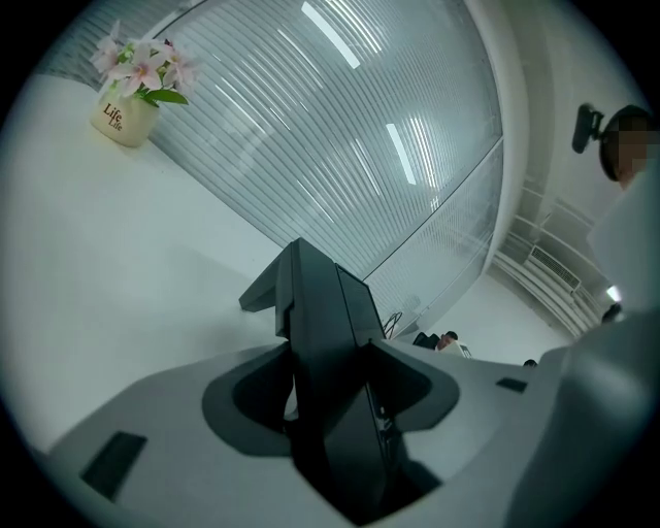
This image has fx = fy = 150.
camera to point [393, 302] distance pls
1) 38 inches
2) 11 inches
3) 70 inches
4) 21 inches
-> 1
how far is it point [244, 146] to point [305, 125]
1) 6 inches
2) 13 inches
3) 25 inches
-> 1
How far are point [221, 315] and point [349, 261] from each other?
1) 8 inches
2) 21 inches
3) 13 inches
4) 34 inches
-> 2
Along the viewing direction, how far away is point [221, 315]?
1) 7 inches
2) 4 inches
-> 1
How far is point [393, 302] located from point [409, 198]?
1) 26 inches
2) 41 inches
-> 1
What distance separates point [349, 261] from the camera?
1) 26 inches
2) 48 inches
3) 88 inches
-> 1
